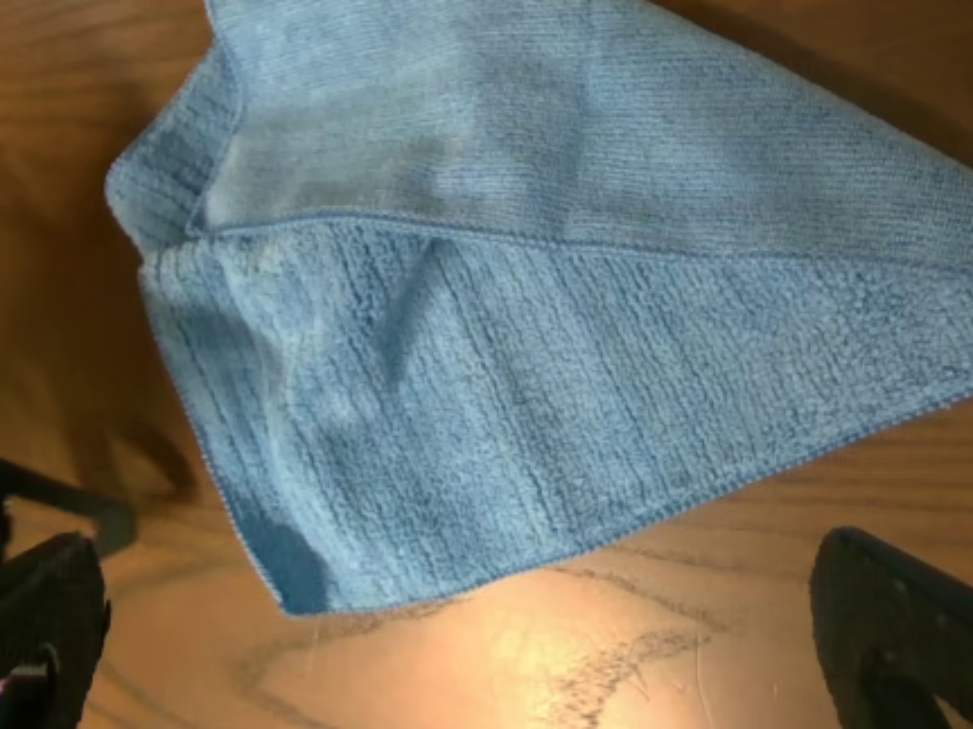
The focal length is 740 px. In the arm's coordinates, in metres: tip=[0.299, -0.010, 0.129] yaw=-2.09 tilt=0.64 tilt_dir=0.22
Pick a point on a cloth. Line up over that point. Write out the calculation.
Cloth: pixel (560, 274)
Where the gripper would land: (657, 448)
Error right in the picture ≈ -0.029 m
Error up in the picture ≈ 0.054 m
Picture right, in the arm's axes = (cos(yaw), sin(yaw)) = (cos(-2.09), sin(-2.09)) = (-0.496, -0.868)
Picture up, in the arm's axes = (-sin(yaw), cos(yaw)) = (0.868, -0.496)
Move = error right × picture right + error up × picture up = -0.029 × (-0.496, -0.868) + 0.054 × (0.868, -0.496) = (0.061, -0.002) m
Goal = tip + move = (0.299, -0.010) + (0.061, -0.002) = (0.360, -0.012) m
Length of the move = √(0.061² + (-0.002)²) = 0.061 m
Already lined up (within 0.02 m)? 0.061 ≥ 0.02, so no
